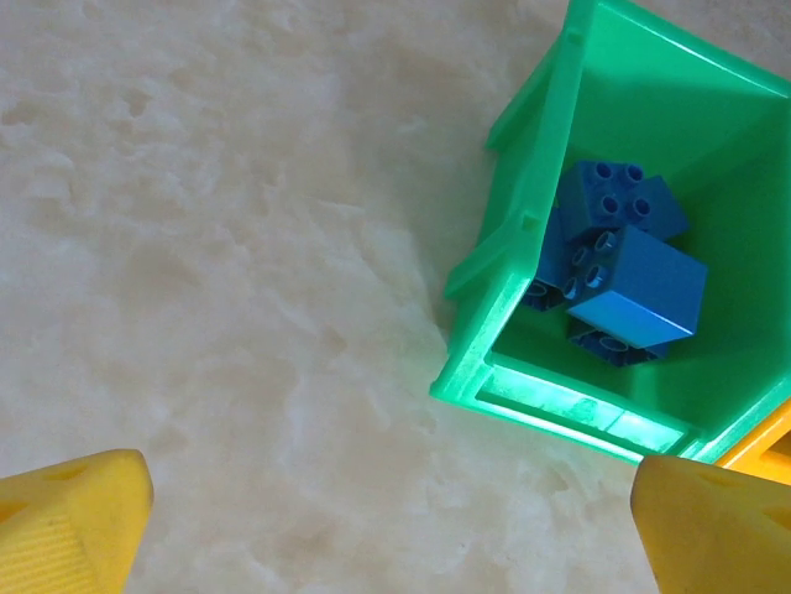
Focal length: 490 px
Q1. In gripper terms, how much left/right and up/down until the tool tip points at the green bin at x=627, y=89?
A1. right by 11.4 cm, up by 6.1 cm

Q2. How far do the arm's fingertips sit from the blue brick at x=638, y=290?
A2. 13.6 cm

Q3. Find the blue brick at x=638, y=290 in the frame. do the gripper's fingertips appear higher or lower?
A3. lower

